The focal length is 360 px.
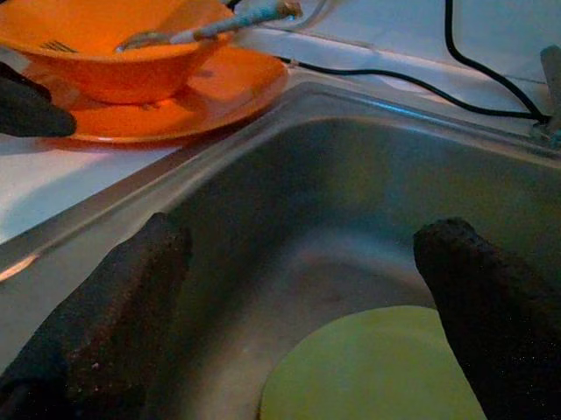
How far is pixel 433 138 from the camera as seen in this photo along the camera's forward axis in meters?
0.335

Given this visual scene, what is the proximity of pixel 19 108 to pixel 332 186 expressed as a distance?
27.0 cm

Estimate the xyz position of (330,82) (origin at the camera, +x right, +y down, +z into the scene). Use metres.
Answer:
(0.062, -0.148, 0.412)

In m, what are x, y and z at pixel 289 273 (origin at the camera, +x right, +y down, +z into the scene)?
(0.012, 0.070, 0.379)

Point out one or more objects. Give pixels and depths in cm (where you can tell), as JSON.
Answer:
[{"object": "green disc", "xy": [377, 368]}, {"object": "orange plate", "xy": [211, 92], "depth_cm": 32.5}]

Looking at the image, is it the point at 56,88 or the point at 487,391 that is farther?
the point at 56,88

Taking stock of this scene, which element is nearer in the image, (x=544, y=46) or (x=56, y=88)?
(x=56, y=88)

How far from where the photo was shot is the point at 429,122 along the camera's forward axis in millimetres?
346

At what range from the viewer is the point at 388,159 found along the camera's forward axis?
356mm

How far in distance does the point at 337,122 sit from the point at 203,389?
0.260 meters

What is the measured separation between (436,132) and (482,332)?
0.979 ft

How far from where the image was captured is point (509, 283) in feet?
0.225

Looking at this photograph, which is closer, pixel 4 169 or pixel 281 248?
pixel 4 169

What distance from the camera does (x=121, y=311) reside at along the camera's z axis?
0.205ft

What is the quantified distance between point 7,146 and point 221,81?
184 mm

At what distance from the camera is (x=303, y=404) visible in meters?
0.272

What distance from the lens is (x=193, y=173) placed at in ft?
0.745

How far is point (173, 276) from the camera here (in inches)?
3.39
